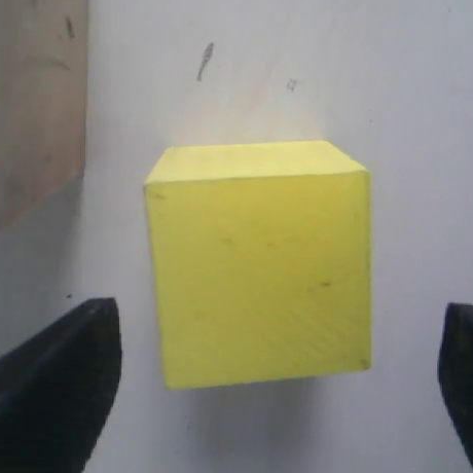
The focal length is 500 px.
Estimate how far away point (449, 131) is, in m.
0.20
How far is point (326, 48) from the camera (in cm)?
18.5
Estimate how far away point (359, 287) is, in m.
0.14
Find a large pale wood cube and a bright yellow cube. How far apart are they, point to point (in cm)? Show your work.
Large pale wood cube: pixel (20, 28), depth ≈ 11.7 cm
Bright yellow cube: pixel (259, 226), depth ≈ 13.5 cm
Difference in the image plane ≈ 7.1 cm
Depth difference = 13.5 - 11.7 = 1.8 cm
Distance = sqrt(difference in the image plane^2 + depth difference^2) = sqrt(7.1^2 + 1.8^2) = 7.3 cm
